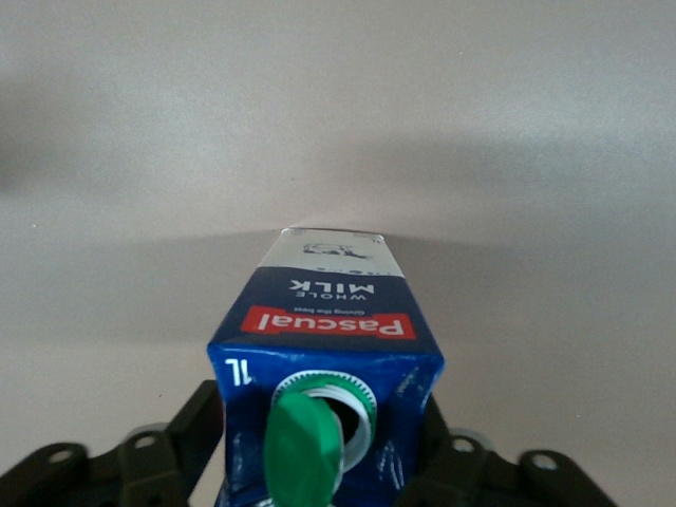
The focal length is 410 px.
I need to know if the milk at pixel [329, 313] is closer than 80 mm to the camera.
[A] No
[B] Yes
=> [A]
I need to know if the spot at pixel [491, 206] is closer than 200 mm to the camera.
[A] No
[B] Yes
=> [A]
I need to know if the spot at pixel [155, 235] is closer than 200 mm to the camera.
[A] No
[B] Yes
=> [A]
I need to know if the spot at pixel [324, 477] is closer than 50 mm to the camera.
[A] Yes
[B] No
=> [B]
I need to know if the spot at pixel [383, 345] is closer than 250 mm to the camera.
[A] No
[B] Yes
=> [B]
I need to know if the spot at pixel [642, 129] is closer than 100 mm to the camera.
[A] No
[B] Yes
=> [A]
